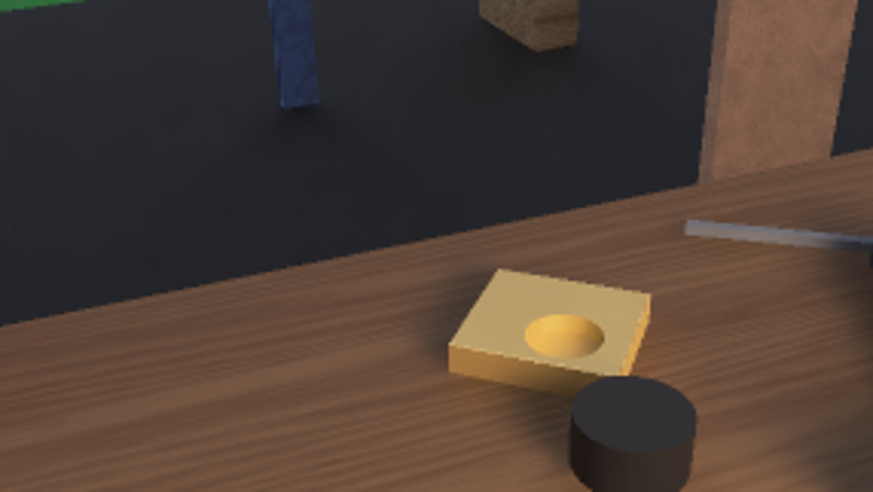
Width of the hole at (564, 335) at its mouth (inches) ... 1.7 inches
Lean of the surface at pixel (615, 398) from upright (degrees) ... 90°
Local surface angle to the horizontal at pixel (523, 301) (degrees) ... 0°
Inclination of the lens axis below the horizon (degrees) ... 29°
